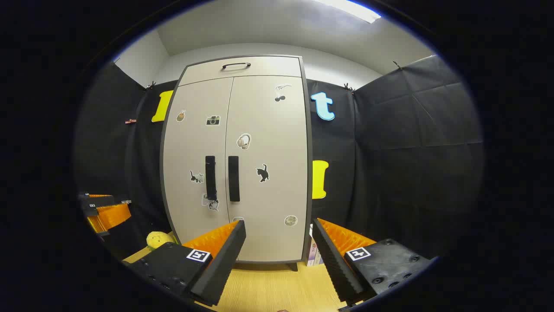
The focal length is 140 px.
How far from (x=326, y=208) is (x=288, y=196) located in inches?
22.59

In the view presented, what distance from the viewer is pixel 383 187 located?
65.2 cm

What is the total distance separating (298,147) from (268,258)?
450mm

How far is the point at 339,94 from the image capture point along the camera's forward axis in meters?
0.834

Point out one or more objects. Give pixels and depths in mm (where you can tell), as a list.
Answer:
- pale double-door shoe cabinet (259,129): 388 mm
- yellow soft toy (158,239)

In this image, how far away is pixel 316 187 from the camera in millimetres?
788

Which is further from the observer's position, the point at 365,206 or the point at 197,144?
the point at 365,206

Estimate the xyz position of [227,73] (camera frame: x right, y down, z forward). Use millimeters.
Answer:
(-185, -357, 386)

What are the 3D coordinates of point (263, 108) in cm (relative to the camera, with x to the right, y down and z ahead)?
(-4.2, -17.5, 39.0)

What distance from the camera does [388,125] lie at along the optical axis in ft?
1.984

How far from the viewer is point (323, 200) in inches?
31.96

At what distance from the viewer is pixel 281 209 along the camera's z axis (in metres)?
0.385

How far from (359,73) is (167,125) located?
5.082 ft

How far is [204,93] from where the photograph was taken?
0.382 meters

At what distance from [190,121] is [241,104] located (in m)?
0.187

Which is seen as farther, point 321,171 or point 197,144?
point 321,171

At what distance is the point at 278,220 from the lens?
1.261 feet
